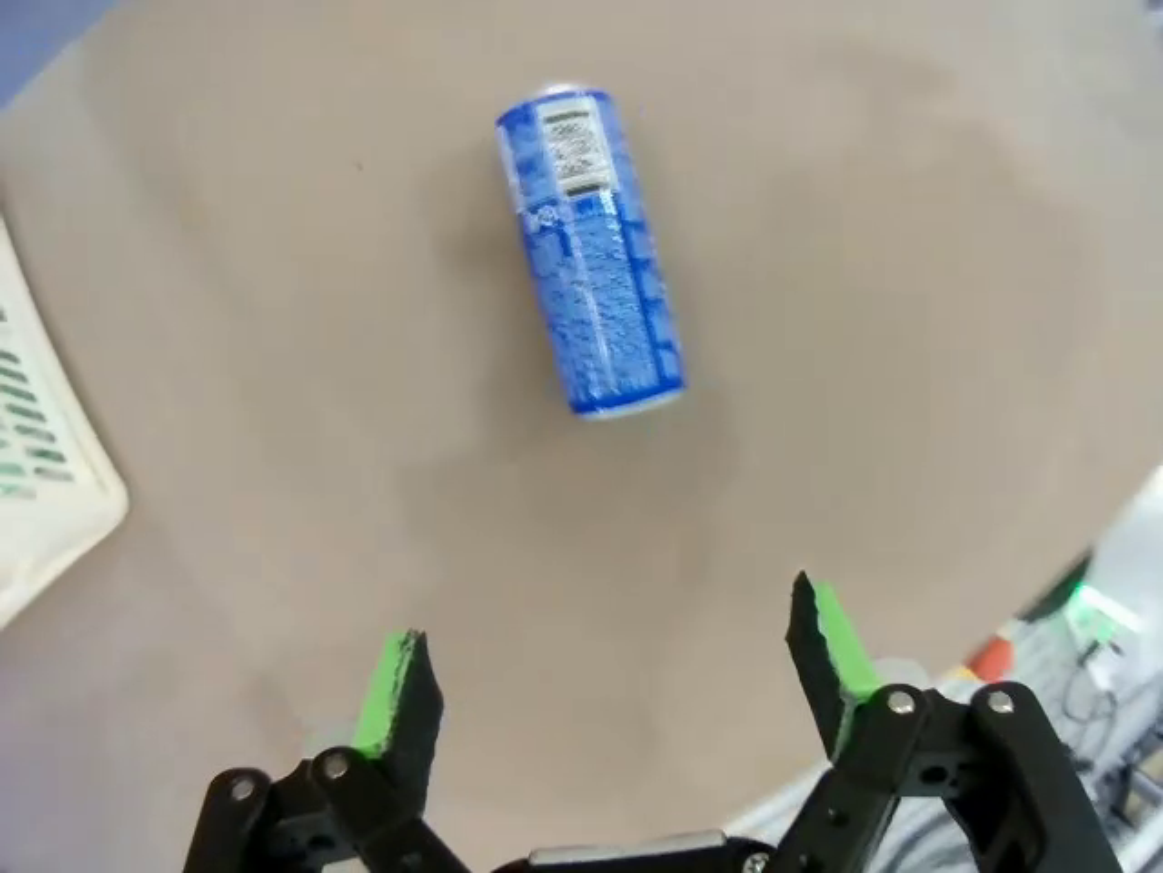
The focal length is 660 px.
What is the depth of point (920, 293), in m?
0.320
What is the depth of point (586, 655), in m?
0.326
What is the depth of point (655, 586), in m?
0.325
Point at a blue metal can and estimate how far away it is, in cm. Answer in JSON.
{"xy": [567, 162], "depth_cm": 24.2}
